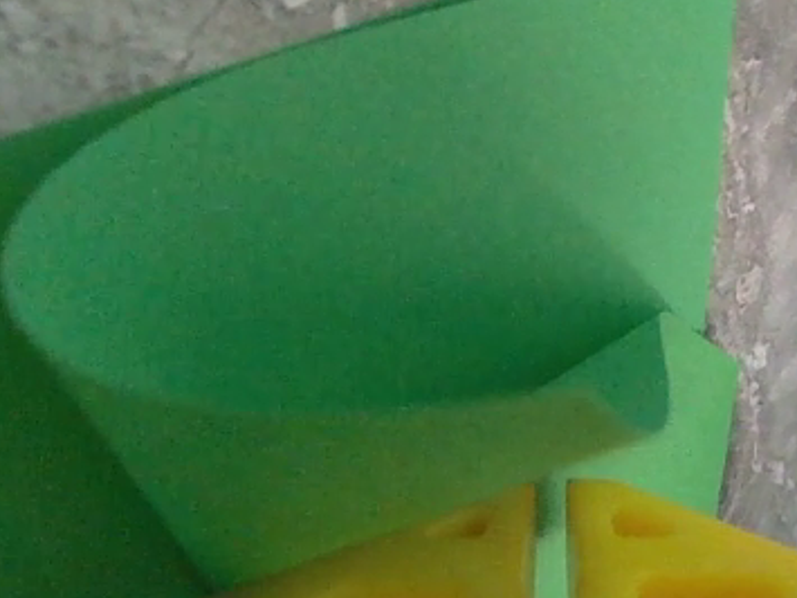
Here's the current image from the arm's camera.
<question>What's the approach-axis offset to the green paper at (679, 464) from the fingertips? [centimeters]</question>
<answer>2 centimeters</answer>
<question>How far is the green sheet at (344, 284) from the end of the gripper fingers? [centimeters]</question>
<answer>4 centimeters</answer>
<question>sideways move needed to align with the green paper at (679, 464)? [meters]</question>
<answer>0.02 meters right</answer>
